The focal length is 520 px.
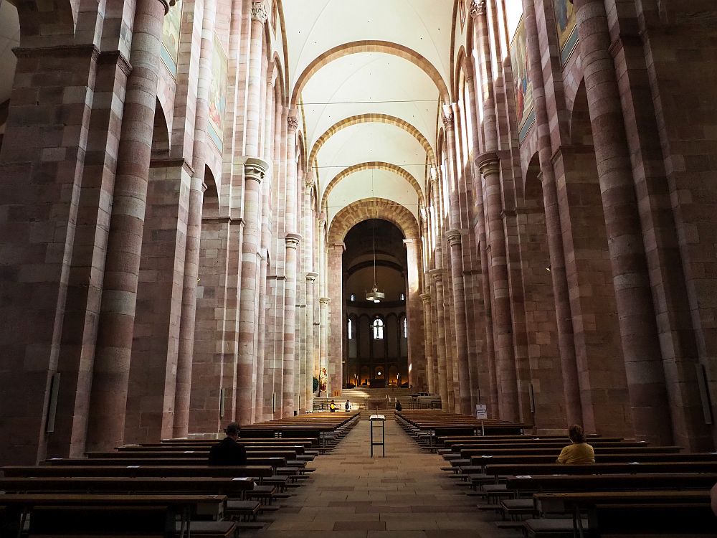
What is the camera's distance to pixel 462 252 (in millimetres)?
24438

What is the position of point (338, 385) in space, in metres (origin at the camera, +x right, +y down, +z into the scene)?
(-1.72, 9.83, 43.88)

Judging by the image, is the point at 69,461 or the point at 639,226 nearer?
the point at 69,461

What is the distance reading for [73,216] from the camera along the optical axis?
27.0 feet

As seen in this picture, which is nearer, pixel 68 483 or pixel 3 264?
pixel 68 483

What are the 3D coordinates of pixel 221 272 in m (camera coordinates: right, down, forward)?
(-4.15, 0.10, 15.72)

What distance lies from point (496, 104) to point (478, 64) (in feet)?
11.9

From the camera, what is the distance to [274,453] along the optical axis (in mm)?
7051

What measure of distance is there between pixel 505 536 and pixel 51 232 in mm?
7564

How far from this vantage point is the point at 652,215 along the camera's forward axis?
8.30 metres

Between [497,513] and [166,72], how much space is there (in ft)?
37.8

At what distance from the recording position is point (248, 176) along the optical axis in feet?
56.4

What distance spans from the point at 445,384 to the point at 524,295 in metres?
17.2

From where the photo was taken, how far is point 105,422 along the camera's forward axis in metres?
8.09

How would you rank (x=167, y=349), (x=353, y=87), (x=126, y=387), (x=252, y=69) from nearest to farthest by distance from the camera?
(x=126, y=387) < (x=167, y=349) < (x=252, y=69) < (x=353, y=87)

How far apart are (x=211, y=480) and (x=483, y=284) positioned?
15.7 metres

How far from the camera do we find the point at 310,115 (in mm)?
32469

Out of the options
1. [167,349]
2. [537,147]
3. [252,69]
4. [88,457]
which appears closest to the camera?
[88,457]

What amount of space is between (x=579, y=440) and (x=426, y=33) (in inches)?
992

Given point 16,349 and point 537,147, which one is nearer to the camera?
point 16,349

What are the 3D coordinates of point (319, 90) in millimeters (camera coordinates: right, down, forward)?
(-2343, -10681, 31172)

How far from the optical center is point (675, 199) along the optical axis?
8.18 m

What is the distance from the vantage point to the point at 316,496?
7.21 meters
